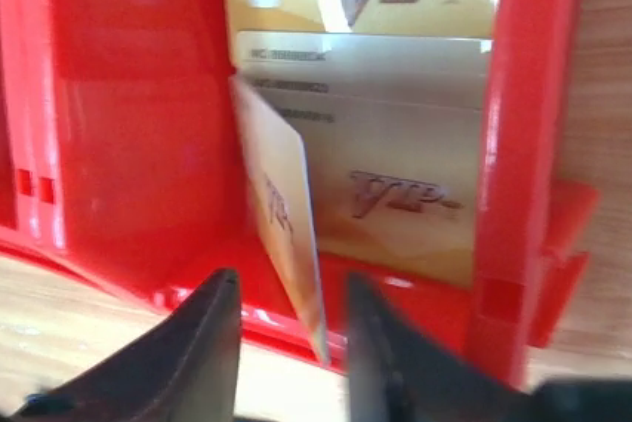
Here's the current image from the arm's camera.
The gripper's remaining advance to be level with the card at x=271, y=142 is 0.035 metres.
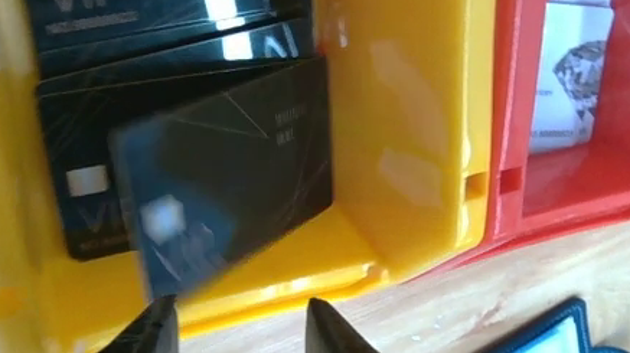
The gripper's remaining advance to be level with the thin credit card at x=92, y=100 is 0.063 metres.
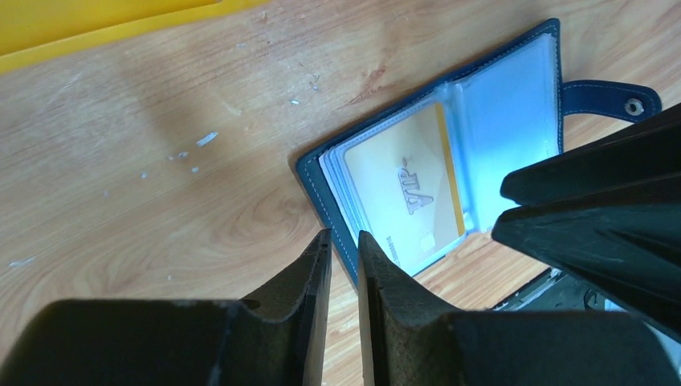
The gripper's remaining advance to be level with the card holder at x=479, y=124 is 0.064 metres.
